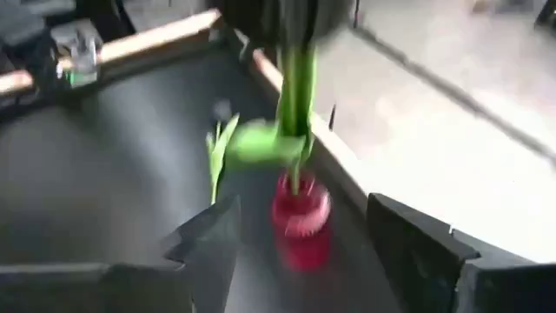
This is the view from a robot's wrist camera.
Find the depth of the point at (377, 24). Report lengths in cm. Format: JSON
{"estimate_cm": 229.3}
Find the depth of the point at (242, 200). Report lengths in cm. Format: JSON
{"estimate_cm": 37.7}
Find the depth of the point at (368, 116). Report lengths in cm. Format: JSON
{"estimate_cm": 164.1}
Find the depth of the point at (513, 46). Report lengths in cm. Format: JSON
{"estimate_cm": 193.4}
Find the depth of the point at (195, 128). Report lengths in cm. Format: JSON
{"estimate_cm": 47.5}
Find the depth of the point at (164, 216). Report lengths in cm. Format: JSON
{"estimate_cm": 37.1}
